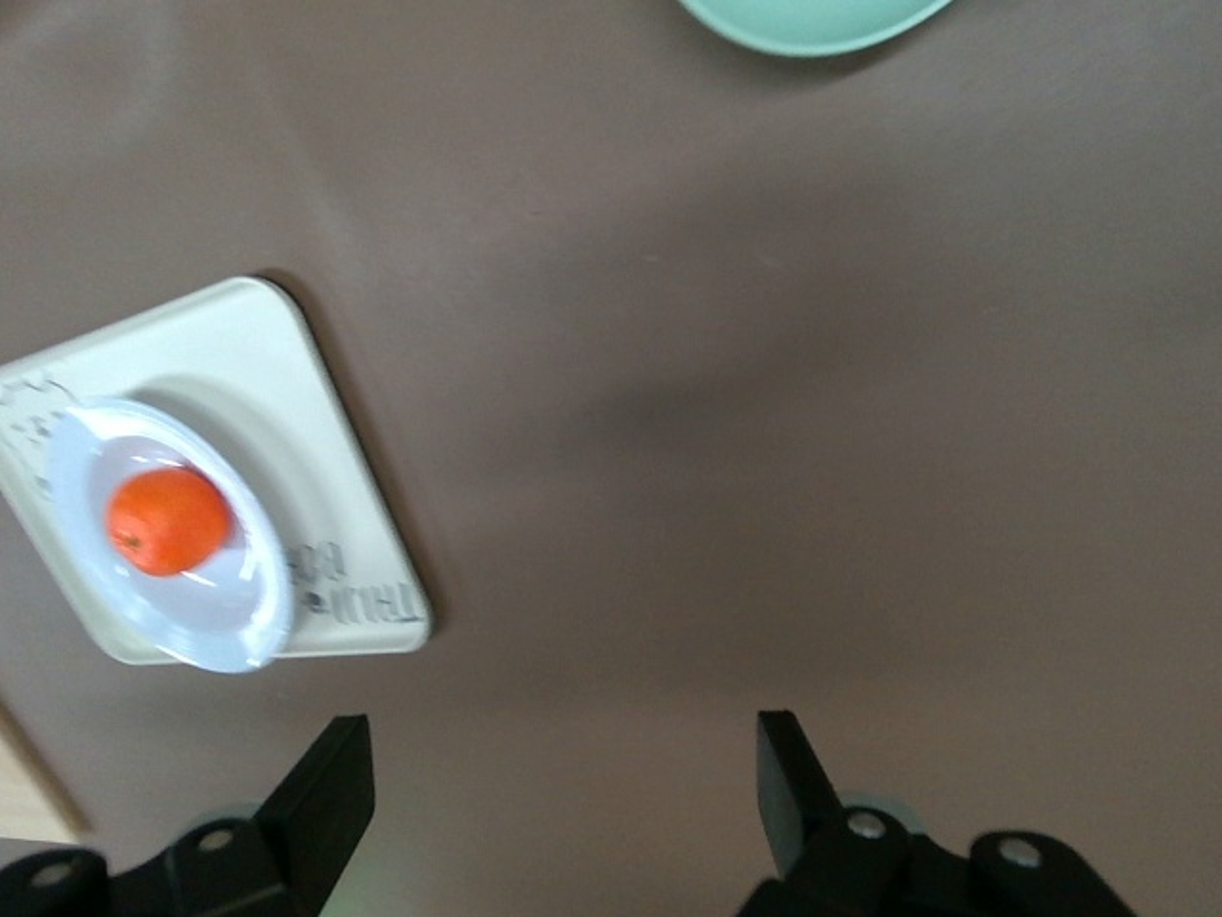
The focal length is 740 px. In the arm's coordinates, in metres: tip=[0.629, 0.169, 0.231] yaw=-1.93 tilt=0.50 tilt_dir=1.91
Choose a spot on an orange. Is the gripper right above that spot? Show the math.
Orange: at (167, 516)
Spot straight below the gripper: (769, 399)
Offset right in the picture ~ -0.378 m
Offset up in the picture ~ -0.110 m
Picture right, in the arm's axes = (cos(yaw), sin(yaw)) = (cos(-1.93), sin(-1.93)) = (-0.352, -0.936)
Picture up, in the arm's axes = (-sin(yaw), cos(yaw)) = (0.936, -0.352)
Move = offset right * picture right + offset up * picture up = -0.378 * (-0.352, -0.936) + (-0.110) * (0.936, -0.352) = (0.030, 0.393) m
Goal = tip + move = (0.629, 0.169) + (0.030, 0.393) = (0.659, 0.562) m
Distance to move = sqrt(0.030**2 + 0.393**2) = 0.394 m
Lined up (within 0.02 m)? 0.394 >= 0.02, so no
